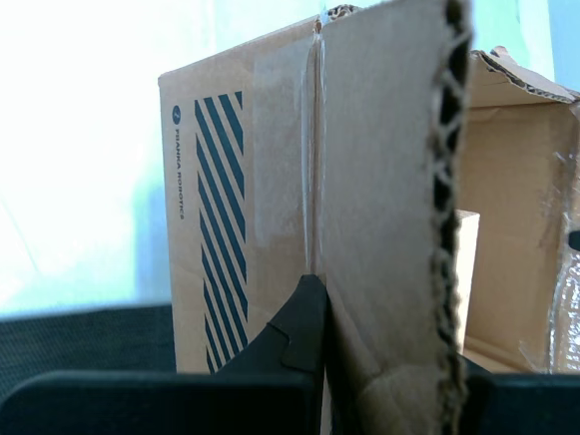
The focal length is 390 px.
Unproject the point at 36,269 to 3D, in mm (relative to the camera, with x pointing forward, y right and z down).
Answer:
(196, -128, 27)

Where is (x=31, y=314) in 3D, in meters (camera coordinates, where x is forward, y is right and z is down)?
(0.194, -0.129, 0.049)

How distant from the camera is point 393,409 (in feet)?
0.19

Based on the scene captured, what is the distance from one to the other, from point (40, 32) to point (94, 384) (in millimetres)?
232

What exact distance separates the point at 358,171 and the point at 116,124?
190 millimetres

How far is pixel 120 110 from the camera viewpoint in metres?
0.23

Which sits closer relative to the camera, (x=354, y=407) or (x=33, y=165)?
(x=354, y=407)

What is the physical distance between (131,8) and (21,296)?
173 mm

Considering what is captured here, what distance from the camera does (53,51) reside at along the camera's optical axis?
0.679ft

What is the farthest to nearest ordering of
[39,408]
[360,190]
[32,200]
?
[32,200], [360,190], [39,408]

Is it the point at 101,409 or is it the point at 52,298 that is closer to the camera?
the point at 101,409

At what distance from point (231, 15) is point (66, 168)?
154 mm

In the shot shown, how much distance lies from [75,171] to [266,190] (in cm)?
14.3

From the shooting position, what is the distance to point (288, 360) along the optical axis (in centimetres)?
6.0

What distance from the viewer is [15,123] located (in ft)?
0.64

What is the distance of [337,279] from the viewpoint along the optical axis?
0.09 metres

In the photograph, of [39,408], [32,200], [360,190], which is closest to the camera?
[39,408]

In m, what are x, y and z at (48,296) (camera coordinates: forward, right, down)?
(0.199, -0.124, 0.041)

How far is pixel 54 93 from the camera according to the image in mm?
206

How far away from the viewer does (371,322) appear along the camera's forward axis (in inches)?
2.85

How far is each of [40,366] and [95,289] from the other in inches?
1.76

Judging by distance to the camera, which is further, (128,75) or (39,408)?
(128,75)

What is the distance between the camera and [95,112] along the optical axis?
21.7cm
